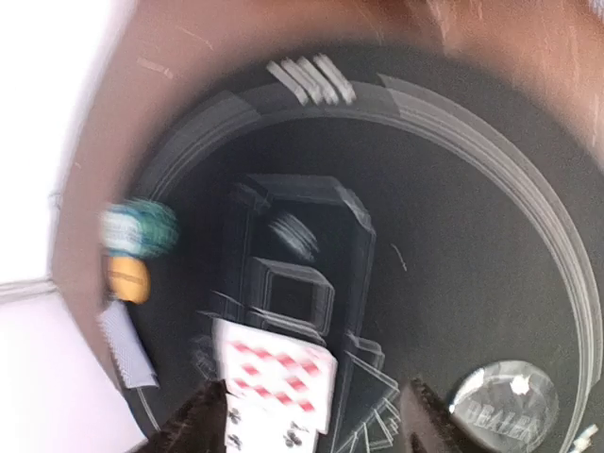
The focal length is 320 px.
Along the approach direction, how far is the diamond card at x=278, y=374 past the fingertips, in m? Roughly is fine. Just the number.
0.08
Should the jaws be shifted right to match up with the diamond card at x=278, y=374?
No
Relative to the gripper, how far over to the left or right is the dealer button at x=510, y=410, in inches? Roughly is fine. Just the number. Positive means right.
4
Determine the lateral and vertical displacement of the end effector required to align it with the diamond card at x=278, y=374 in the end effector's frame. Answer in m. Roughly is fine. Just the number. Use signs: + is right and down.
-0.02, 0.09
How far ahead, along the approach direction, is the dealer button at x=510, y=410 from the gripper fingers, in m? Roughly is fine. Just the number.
0.02
